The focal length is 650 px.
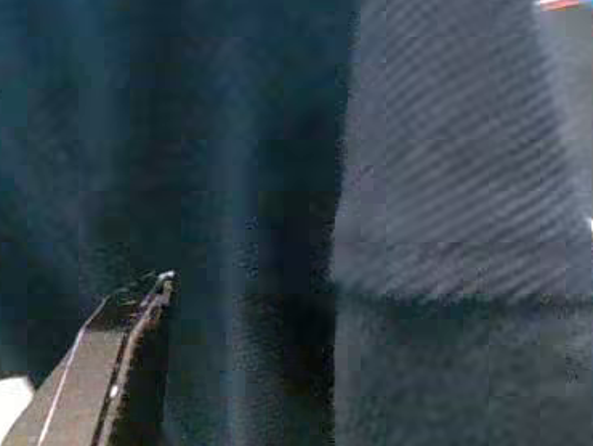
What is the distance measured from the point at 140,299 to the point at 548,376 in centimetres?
5.8

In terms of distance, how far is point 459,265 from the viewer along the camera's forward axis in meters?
0.06

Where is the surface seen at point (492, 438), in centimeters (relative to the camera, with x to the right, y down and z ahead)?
(1.8, 2.0, 6.1)

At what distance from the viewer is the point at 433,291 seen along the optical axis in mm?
61

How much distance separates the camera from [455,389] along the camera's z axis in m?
0.06

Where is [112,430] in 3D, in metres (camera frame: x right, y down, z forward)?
(-0.021, 0.024, 0.075)

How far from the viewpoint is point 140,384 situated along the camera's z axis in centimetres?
8.5

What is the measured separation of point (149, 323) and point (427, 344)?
45 mm

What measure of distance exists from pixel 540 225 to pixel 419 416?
0.85 inches

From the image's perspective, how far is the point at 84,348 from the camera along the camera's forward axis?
8.6 cm

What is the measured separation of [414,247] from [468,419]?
17 mm

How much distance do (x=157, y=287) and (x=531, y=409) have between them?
0.06 meters

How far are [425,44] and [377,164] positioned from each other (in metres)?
0.01

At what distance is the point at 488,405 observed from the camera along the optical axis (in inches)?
2.42

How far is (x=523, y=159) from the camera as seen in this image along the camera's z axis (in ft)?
0.20

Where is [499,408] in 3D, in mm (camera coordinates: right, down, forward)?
(19, 17, 61)

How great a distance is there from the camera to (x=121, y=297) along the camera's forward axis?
0.10 m

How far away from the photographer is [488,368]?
2.41 inches
